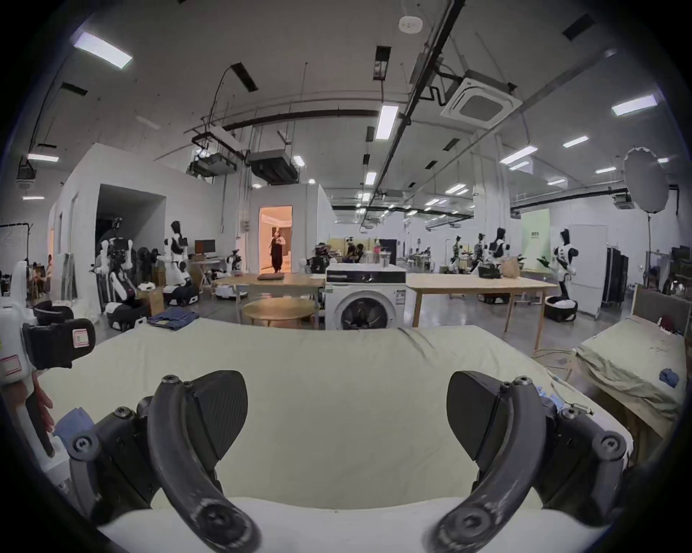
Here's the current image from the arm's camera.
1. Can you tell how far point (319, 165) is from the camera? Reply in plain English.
Depth: 27.1 feet.
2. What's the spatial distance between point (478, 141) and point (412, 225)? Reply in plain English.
Close to 14.1 feet.
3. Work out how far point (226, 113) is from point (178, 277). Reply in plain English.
It's about 14.9 feet.
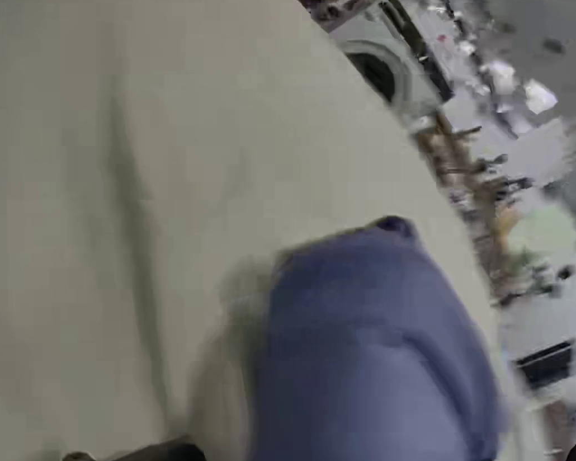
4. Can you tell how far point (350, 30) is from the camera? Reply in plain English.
Depth: 3.9 feet.
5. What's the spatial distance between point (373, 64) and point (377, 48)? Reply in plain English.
Close to 0.3 feet.
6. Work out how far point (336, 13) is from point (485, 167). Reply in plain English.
It's about 15.5 feet.
